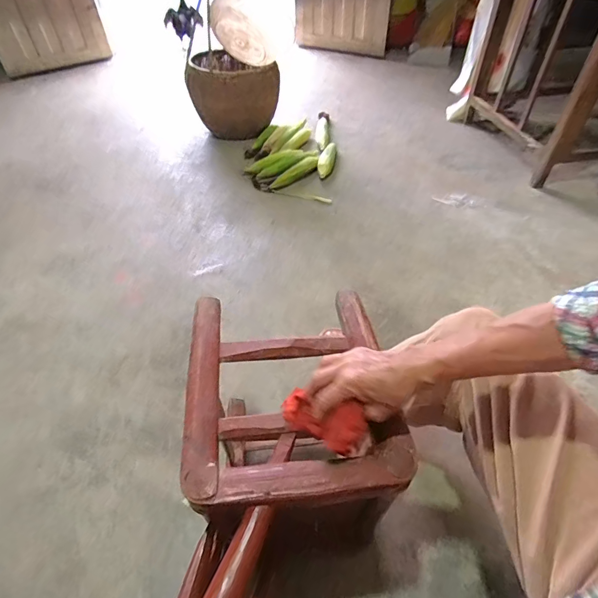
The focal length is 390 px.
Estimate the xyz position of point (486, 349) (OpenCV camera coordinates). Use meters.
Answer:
(0.183, 0.050, 0.378)

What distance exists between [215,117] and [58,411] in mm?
1471

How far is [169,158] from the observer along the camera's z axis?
1.853 metres

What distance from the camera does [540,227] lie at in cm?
134.4

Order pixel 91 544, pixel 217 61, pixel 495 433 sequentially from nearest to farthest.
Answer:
pixel 495 433
pixel 91 544
pixel 217 61

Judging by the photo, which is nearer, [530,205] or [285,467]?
[285,467]

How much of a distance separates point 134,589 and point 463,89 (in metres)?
2.345

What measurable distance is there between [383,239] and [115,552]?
1.175m

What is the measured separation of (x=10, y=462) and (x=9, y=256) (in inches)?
33.21

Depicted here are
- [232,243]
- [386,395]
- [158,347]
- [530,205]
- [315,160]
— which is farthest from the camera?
[315,160]

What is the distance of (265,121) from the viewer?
1.924m

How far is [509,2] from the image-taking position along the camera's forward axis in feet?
5.601

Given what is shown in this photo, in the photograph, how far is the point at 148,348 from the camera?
1063 mm

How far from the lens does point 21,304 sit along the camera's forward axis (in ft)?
3.921

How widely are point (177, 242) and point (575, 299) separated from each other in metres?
1.266

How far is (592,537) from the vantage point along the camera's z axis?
0.382 metres

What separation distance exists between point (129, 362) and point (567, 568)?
3.264 feet

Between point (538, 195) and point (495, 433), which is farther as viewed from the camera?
point (538, 195)

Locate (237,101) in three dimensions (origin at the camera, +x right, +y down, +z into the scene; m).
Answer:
(-0.287, -0.930, 1.824)

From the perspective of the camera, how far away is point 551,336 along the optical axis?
0.353 m

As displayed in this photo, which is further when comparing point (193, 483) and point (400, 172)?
point (400, 172)

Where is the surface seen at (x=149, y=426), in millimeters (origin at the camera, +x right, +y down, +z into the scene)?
(-359, 308, 934)

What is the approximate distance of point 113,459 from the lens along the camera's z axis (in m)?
0.835
